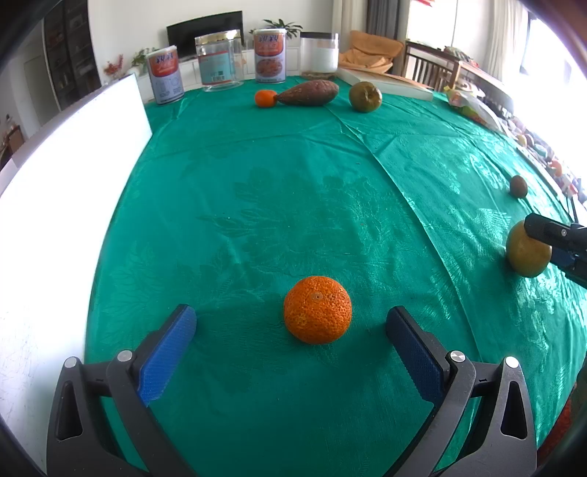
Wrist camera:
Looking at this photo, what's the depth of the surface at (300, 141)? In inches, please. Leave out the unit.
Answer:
9
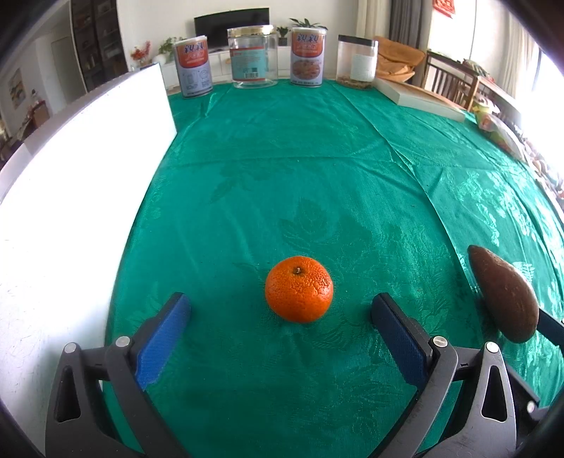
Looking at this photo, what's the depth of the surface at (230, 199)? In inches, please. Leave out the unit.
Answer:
6
